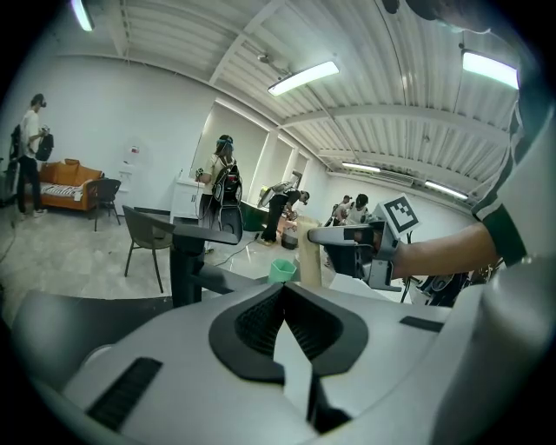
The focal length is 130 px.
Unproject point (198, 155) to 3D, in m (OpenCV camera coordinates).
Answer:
(-1.668, -1.326, 2.286)

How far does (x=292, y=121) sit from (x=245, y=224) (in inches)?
105.41

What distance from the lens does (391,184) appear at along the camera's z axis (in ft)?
11.30

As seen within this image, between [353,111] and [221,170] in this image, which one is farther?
[353,111]

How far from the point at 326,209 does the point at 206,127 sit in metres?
4.89

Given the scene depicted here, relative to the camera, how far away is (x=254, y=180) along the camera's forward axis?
336.1 centimetres

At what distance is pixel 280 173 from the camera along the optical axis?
12.670 feet

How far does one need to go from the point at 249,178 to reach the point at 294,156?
166.1cm

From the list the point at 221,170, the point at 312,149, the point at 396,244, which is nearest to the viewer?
the point at 396,244

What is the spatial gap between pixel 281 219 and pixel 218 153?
7.801 feet

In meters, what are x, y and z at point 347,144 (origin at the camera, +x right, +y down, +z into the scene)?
(1.829, -2.044, 3.067)

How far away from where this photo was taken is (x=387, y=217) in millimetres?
169

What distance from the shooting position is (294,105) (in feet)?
7.35

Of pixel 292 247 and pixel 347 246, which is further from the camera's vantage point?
pixel 292 247

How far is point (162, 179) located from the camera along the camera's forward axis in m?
1.91

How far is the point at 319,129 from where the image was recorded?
2857mm

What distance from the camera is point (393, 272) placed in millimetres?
174
